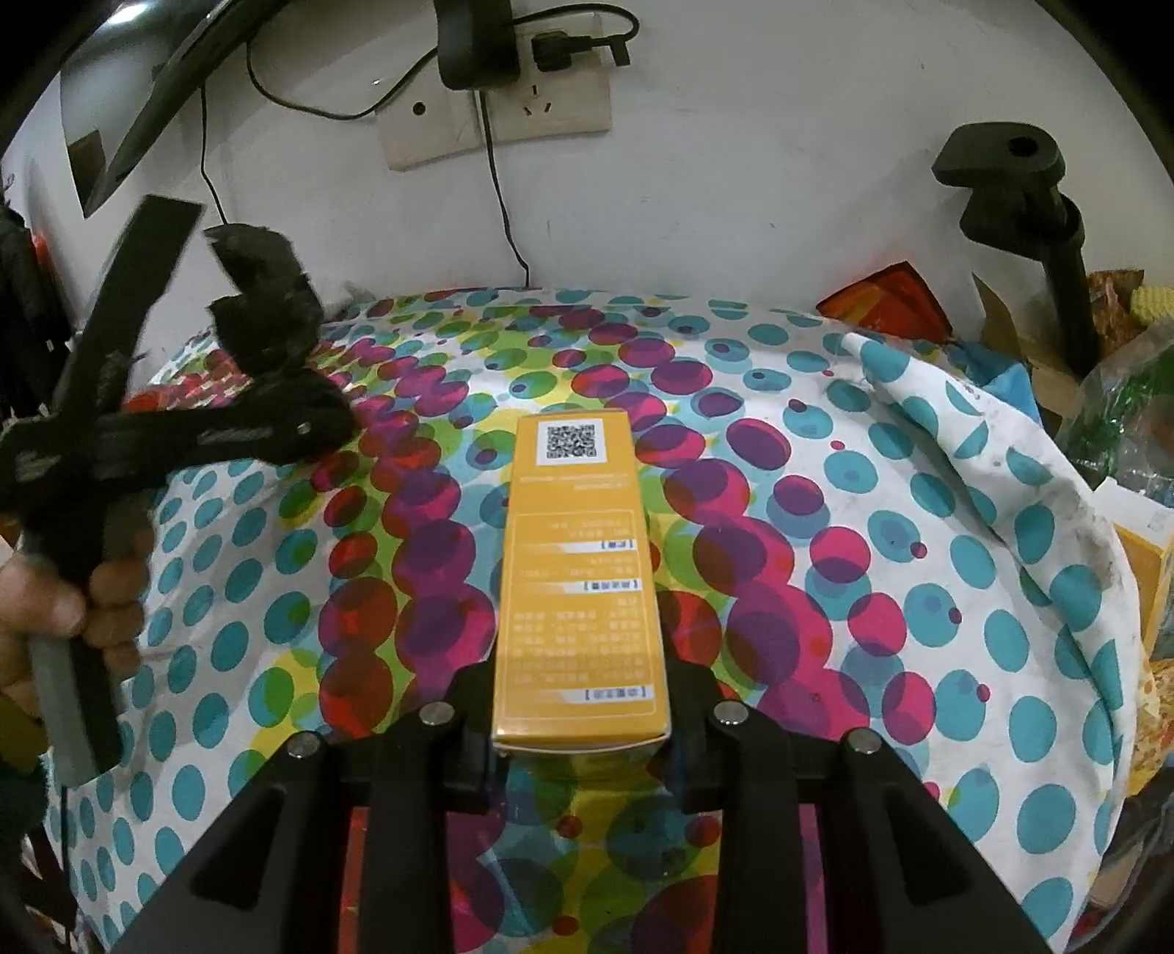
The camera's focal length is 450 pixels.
**In this picture, how far from the camera is the long yellow box?**
8.4 cm

**In this picture, how far from the camera is the cloth?**
11.8 cm

**How long would a straight line from the cloth at (954, 587) to the long yellow box at (579, 579) be?**
14.0 cm

